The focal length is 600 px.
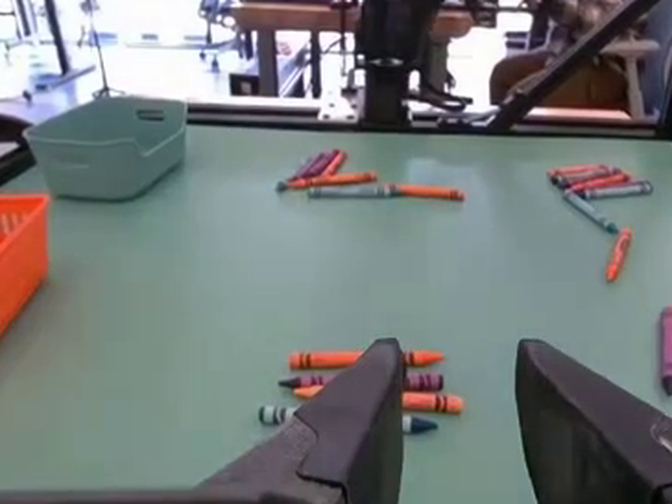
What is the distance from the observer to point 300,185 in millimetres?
608

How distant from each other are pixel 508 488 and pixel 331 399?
24.8cm

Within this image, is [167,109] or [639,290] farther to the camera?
[167,109]

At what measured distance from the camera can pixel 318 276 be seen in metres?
0.47

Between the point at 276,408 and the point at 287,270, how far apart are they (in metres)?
0.16

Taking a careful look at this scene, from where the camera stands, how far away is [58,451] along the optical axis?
1.064ft

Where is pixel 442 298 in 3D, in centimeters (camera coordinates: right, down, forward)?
(8.0, 3.4, 43.9)

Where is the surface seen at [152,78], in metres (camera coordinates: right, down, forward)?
(-1.023, -0.978, 3.527)

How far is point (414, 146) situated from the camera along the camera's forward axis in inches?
28.46

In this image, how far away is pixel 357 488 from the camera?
0.207 feet

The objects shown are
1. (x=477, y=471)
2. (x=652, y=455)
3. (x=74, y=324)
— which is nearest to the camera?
(x=652, y=455)

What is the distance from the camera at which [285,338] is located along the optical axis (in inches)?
15.97

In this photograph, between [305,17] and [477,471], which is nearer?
[477,471]

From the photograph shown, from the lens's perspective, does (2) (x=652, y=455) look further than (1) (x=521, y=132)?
No

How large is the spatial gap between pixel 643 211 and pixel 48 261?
53.1 centimetres

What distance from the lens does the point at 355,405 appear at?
0.257ft

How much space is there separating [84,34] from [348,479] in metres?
4.36

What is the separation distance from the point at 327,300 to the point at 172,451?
0.16m

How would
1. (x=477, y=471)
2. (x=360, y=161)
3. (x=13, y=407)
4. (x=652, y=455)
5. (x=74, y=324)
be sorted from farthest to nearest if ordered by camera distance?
(x=360, y=161), (x=74, y=324), (x=13, y=407), (x=477, y=471), (x=652, y=455)

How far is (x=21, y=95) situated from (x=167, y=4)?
98.5 centimetres

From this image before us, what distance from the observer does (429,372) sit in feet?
1.21

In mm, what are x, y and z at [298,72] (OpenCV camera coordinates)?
(-172, -855, 2914)

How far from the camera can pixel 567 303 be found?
42.6 cm
